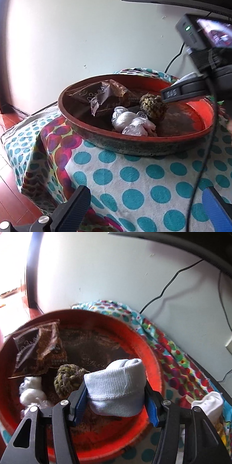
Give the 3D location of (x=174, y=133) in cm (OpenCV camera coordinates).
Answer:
(10.4, 2.9, 26.4)

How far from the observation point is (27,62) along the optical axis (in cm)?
108.1

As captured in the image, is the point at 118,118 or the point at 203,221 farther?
the point at 118,118

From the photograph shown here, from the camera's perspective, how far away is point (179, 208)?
0.444ft

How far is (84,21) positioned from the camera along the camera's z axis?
67.7 cm

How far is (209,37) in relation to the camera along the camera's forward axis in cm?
12.1

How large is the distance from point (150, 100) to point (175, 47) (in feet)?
1.23

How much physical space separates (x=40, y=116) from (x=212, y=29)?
0.64 m

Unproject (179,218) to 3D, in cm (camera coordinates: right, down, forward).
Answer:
(6.2, 10.4, 12.6)

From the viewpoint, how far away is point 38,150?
28.6 cm

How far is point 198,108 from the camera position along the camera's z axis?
339 millimetres

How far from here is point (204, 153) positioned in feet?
0.69

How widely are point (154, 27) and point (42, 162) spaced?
1.891ft

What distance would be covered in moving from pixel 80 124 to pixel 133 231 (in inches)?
6.01

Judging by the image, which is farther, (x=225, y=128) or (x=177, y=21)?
(x=177, y=21)

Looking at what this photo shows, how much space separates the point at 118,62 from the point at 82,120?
46.0cm

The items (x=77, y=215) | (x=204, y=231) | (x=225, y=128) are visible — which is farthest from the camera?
(x=225, y=128)

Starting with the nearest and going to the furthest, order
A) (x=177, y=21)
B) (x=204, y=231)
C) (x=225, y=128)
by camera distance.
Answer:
(x=204, y=231) → (x=225, y=128) → (x=177, y=21)

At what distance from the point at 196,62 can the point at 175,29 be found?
470mm

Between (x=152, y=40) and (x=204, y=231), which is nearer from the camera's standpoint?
(x=204, y=231)

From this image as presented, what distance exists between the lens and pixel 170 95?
7.01 inches

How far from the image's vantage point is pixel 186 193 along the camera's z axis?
0.15 metres

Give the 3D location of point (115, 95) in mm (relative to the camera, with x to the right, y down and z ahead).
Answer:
(-1, -36, 282)
